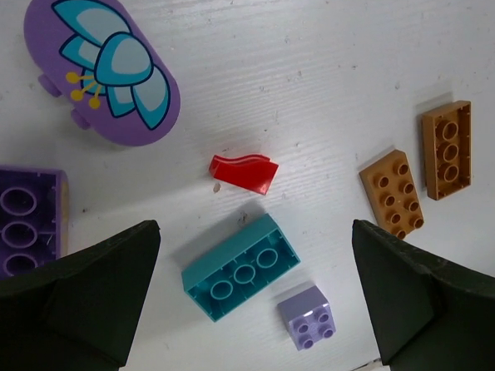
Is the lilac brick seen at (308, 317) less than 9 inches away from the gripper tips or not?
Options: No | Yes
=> Yes
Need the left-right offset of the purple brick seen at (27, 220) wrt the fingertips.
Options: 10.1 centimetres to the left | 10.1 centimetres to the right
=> 10.1 centimetres to the left
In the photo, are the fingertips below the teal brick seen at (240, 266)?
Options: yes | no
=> no
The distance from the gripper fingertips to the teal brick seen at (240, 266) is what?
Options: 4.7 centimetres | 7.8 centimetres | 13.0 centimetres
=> 4.7 centimetres
